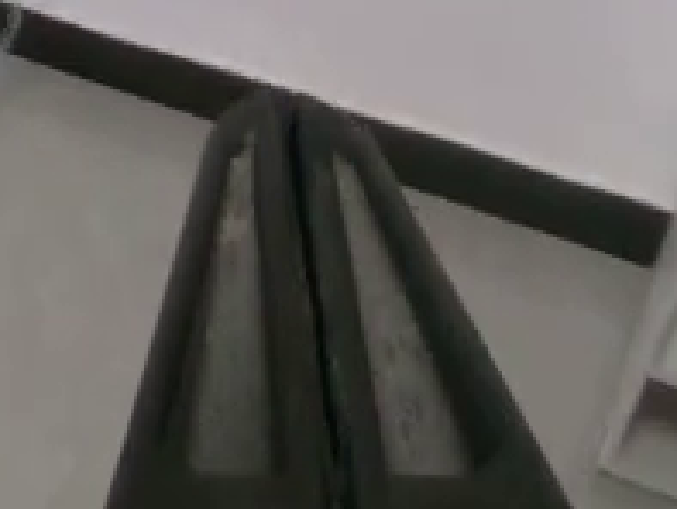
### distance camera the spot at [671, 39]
Close to 103.9 centimetres.

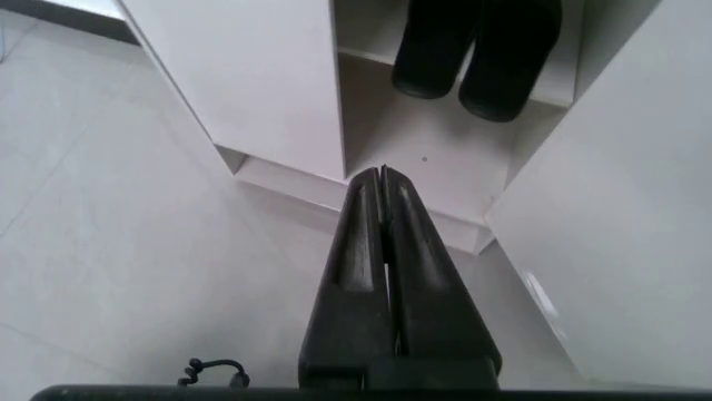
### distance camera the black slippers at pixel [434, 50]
Close to 45.4 centimetres.

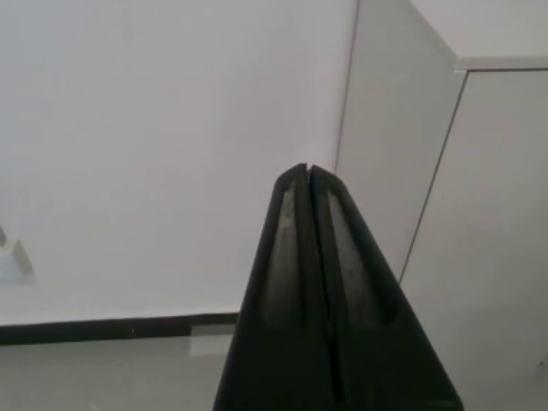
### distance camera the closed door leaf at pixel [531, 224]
Close to 44.4 centimetres.

